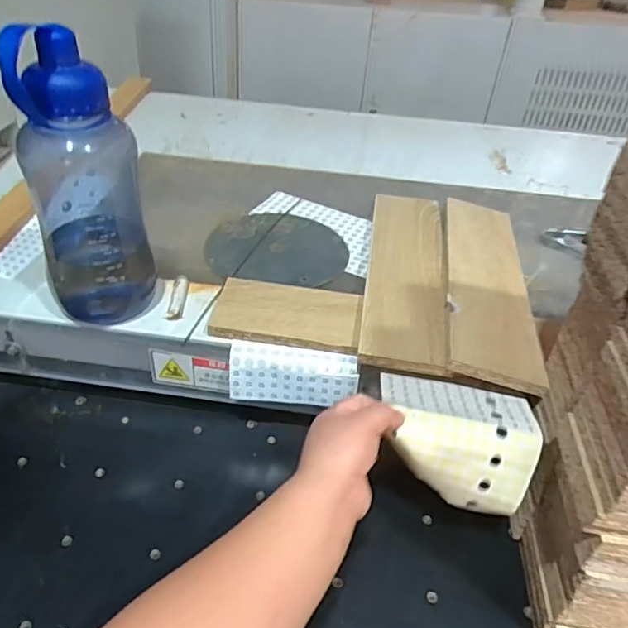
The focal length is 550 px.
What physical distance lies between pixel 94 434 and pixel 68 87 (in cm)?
34.8

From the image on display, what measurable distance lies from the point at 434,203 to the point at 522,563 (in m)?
0.483

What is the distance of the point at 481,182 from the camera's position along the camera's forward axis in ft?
2.937

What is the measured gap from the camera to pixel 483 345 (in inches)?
20.81

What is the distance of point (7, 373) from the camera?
622 mm

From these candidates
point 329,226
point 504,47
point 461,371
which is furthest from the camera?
point 504,47

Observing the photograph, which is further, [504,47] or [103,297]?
[504,47]

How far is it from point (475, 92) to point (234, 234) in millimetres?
1861

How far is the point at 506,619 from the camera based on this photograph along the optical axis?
0.469 m

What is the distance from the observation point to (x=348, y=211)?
80.0 centimetres

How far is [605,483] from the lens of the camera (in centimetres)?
37.0

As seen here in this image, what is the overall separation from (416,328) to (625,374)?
22.3 centimetres

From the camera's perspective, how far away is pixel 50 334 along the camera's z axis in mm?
588

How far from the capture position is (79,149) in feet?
1.619

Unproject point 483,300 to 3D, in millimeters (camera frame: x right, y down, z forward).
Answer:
(179, -14, 593)

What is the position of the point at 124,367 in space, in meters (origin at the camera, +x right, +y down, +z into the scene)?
(-0.208, 0.059, 0.596)

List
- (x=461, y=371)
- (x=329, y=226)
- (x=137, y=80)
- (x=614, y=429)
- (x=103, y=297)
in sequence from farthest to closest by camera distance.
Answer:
(x=137, y=80) → (x=329, y=226) → (x=103, y=297) → (x=461, y=371) → (x=614, y=429)

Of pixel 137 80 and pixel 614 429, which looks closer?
pixel 614 429

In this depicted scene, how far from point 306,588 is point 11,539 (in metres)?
0.301

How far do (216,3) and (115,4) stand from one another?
78.5 cm

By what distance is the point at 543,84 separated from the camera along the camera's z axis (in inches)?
85.17

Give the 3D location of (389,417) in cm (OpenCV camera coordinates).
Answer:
(5.9, 8.1, 43.1)

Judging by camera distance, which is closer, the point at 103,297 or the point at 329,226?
the point at 103,297
